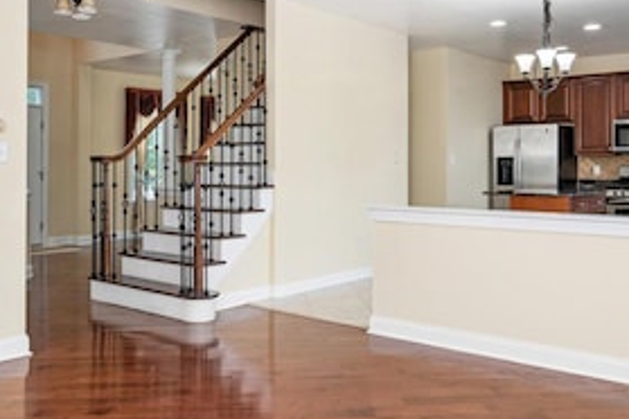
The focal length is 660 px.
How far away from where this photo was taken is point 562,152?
8111 millimetres

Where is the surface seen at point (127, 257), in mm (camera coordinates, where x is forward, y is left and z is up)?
(5938, 1650, -410)

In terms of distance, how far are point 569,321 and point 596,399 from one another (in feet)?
1.82

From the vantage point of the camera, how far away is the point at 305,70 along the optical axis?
6032mm

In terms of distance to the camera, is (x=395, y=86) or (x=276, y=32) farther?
(x=395, y=86)

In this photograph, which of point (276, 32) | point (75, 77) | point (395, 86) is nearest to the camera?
point (276, 32)

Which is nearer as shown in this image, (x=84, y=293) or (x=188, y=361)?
(x=188, y=361)

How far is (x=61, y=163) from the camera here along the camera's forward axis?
8925mm

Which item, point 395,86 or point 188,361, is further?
point 395,86

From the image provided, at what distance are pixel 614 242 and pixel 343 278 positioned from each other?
3.31 m

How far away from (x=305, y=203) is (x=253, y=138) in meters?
0.77

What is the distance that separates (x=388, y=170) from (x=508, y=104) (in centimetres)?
282

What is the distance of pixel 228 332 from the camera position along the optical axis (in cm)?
478

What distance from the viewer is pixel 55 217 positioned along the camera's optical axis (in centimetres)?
888

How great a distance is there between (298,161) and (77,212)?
443cm

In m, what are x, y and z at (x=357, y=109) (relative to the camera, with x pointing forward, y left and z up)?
(6.69, -0.44, 1.03)

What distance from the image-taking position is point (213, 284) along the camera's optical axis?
5445mm

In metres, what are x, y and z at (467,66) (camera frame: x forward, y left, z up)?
(8.40, -1.97, 1.86)

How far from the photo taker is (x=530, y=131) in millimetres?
8197

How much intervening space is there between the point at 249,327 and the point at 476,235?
70.3 inches

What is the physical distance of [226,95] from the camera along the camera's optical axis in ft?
23.6

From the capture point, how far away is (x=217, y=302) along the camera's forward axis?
17.6 ft

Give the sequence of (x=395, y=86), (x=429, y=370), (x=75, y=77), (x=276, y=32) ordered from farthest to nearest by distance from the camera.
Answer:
(x=75, y=77), (x=395, y=86), (x=276, y=32), (x=429, y=370)
